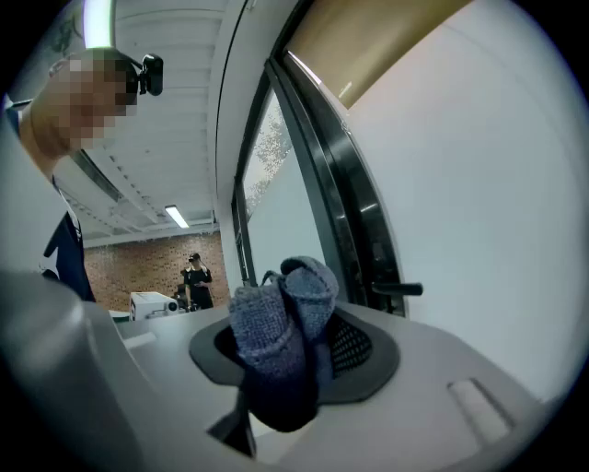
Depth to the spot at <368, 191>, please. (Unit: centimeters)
30.9cm.
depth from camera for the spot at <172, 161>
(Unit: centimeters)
136.9cm.
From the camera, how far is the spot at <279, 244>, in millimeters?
914mm.
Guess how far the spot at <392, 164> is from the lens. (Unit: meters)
0.258m.
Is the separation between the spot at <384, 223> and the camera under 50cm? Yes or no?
Yes.
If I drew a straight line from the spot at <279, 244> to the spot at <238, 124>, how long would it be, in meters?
1.320m.
